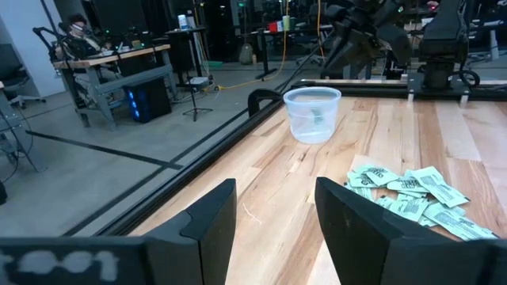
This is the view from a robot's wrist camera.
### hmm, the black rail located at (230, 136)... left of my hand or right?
Left.

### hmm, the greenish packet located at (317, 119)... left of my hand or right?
Right.

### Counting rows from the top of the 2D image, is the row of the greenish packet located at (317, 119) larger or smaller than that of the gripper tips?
Smaller.

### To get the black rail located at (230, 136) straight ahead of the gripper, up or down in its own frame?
Down.

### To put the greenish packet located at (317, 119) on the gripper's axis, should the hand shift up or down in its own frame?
Down.

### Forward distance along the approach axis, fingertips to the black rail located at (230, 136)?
40.2 cm.

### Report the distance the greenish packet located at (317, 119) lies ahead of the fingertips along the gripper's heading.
34.7 cm.

